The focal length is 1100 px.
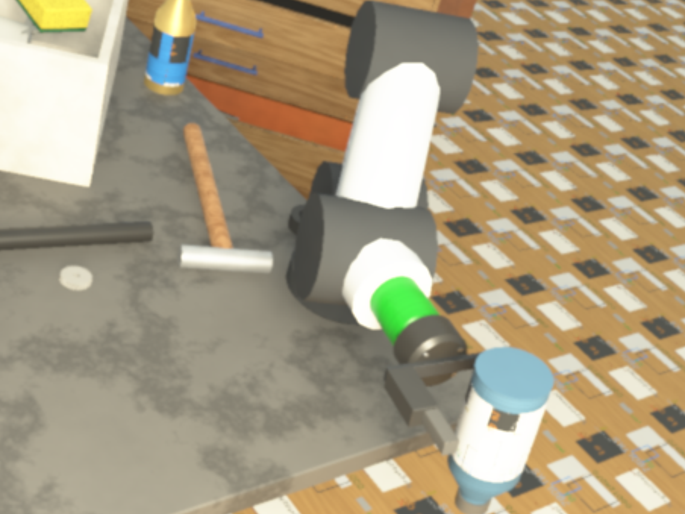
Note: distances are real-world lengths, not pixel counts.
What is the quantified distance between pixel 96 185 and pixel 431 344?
615mm

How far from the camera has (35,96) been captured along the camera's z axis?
1315 millimetres

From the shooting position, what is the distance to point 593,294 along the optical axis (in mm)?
2782

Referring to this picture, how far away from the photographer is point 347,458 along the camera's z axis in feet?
3.66

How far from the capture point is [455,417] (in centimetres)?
121.1

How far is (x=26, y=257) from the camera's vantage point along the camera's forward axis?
1.24 meters

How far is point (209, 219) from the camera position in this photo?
136.5 centimetres

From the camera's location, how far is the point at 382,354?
50.00 inches

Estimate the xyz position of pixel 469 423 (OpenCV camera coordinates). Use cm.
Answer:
(10.0, 13.2, 86.6)

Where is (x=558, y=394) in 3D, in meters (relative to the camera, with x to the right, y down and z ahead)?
(0.472, 0.301, 2.402)

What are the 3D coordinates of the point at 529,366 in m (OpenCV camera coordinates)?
(0.147, 0.086, 0.864)

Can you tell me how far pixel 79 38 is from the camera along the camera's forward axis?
166.7 cm

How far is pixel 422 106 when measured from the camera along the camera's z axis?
1.14m
